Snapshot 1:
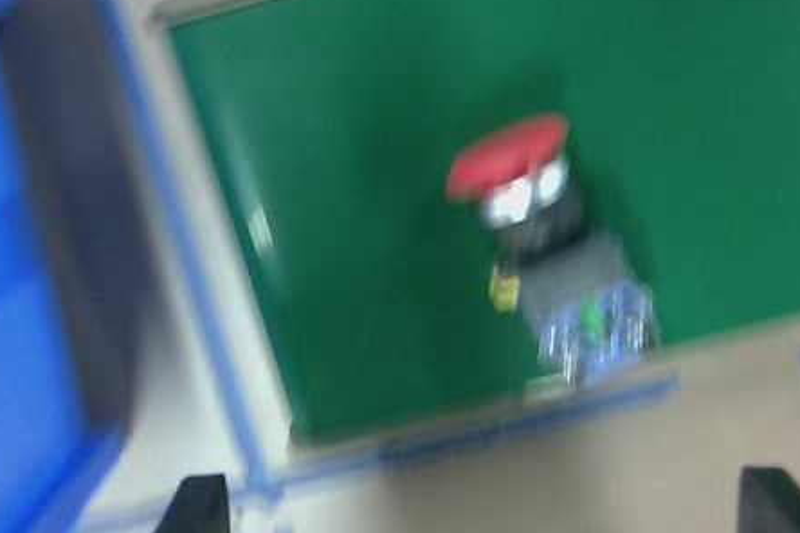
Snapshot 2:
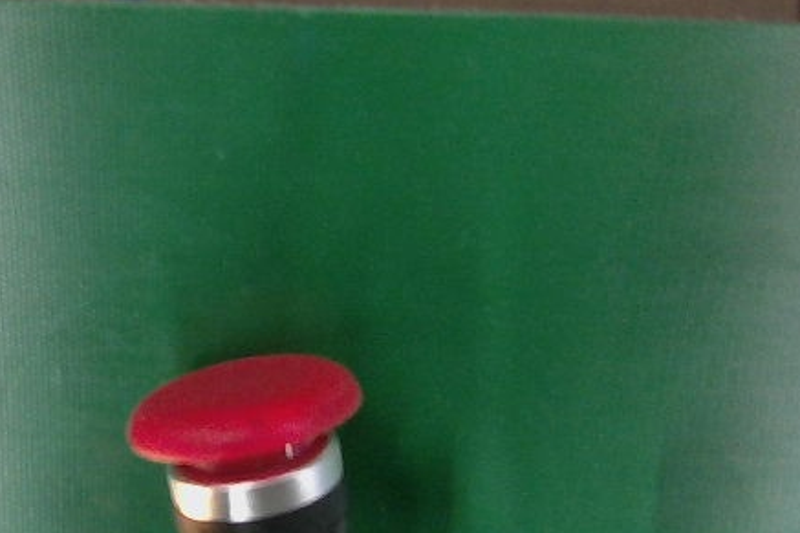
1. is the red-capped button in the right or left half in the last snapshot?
Left.
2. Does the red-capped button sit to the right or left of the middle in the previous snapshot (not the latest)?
Right.
